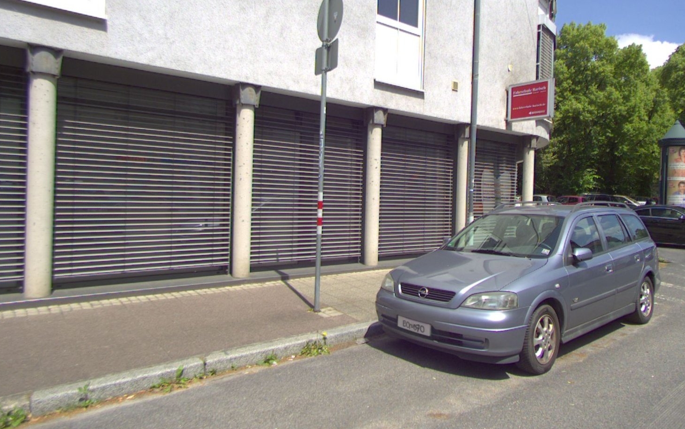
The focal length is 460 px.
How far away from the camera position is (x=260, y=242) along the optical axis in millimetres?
7254

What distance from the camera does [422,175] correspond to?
9.29 meters

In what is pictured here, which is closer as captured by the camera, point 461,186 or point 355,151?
point 355,151

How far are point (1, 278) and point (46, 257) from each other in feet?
1.78

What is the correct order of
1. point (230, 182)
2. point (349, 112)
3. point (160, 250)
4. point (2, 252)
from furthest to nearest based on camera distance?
point (349, 112), point (230, 182), point (160, 250), point (2, 252)

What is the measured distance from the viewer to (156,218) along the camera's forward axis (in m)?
6.53

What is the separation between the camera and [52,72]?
17.5 feet

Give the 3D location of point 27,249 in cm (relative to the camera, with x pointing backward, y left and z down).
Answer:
(-535, 350, 37)

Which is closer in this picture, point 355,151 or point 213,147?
point 213,147

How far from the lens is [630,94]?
128ft

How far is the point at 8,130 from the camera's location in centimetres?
551

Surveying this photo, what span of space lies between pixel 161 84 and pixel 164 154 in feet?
3.01

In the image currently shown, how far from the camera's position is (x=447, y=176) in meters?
9.78

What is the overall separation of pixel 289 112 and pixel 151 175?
2.62 metres

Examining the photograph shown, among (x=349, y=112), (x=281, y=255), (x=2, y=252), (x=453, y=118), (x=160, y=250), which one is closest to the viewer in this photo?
(x=2, y=252)

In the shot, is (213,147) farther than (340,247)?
No

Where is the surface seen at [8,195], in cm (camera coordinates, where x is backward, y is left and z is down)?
(-554, 386, -22)

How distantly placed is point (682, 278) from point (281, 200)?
7.70 m

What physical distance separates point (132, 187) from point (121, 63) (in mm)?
1519

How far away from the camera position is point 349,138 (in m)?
8.10

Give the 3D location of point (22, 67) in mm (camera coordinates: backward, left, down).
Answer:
(-5397, 3656, -1620)

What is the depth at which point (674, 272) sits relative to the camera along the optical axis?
9.46m

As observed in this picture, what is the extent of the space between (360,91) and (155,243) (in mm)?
3930
